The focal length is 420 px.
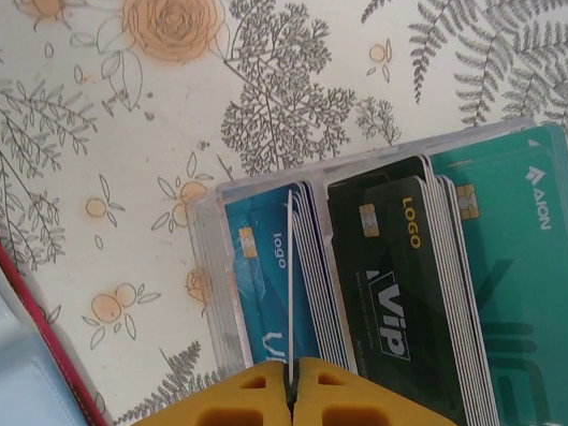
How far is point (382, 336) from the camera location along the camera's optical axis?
14.6 centimetres

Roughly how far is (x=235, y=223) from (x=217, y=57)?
8.2 centimetres

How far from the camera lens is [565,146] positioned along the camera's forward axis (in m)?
0.119

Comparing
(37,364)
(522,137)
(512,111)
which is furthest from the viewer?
(512,111)

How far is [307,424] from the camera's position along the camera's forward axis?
6.4cm

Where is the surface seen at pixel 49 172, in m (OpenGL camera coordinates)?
(-0.100, 0.017, -0.181)

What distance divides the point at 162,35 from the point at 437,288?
0.153 metres

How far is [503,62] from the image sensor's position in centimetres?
19.3

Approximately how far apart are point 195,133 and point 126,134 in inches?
1.17

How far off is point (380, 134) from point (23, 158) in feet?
0.507

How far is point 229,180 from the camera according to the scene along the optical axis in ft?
0.606

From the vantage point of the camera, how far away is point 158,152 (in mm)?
184

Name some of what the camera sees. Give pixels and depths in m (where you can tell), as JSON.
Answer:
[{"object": "credit card", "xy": [289, 284]}, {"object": "clear box", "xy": [209, 285]}, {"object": "teal cards", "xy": [525, 284], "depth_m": 0.125}, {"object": "black cards", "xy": [386, 294], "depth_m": 0.141}, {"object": "blue cards", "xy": [257, 294], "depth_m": 0.149}]

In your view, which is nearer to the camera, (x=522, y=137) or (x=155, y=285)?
(x=522, y=137)

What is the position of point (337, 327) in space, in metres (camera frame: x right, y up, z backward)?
(0.017, -0.037, -0.135)

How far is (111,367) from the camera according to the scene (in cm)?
17.9

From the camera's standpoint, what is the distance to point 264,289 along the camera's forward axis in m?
0.147
